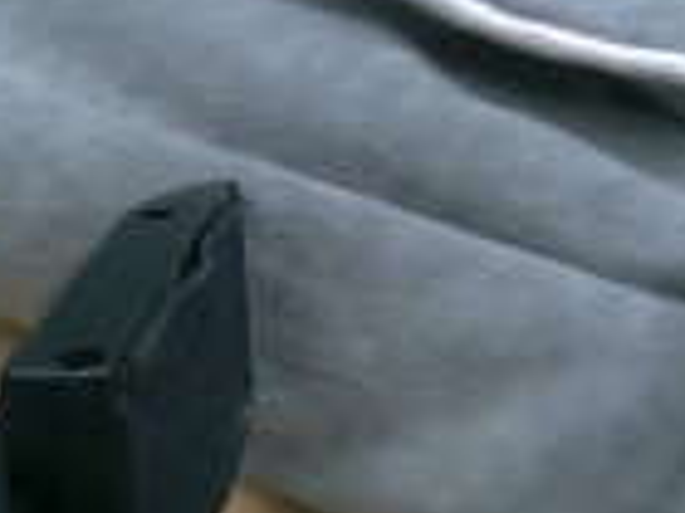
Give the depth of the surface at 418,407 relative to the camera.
110 mm.
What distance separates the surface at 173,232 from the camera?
87 mm.
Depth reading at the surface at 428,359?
110 mm.
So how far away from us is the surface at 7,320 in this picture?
123 mm.
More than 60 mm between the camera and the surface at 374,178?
Yes.
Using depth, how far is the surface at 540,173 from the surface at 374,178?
19 mm.
